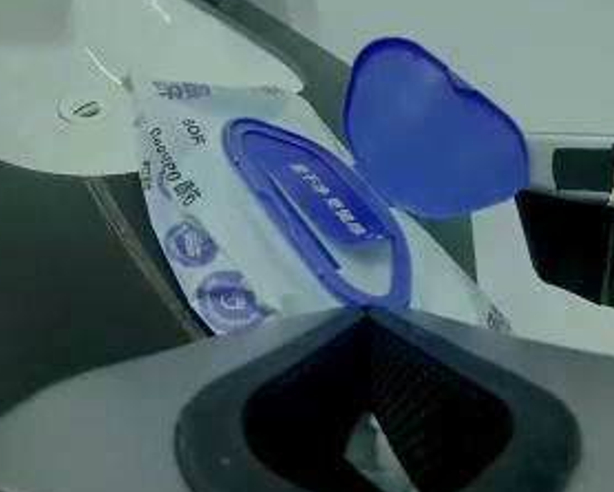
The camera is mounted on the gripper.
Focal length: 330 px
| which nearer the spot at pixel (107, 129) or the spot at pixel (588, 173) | The spot at pixel (588, 173) |
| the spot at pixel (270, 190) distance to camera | 126 mm |
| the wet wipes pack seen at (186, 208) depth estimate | 119 mm |
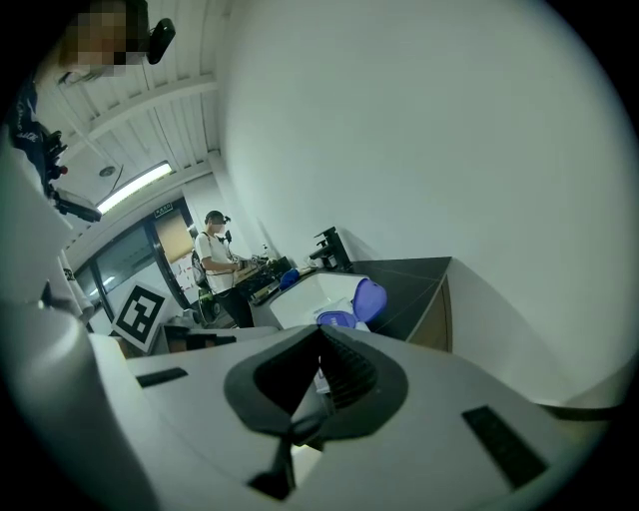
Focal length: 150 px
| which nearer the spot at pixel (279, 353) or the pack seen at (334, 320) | The spot at pixel (279, 353) |
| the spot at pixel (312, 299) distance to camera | 711 mm |
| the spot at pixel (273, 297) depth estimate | 704 mm |
